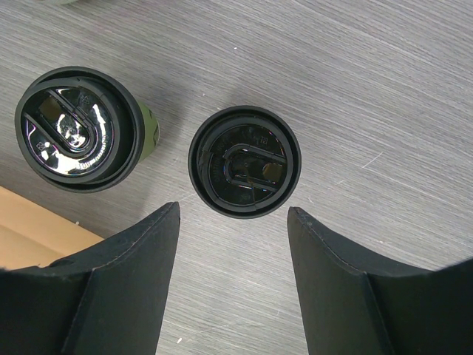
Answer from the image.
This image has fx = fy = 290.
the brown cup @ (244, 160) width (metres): 0.086
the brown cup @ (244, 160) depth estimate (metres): 0.216
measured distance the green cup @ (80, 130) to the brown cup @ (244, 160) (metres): 0.115
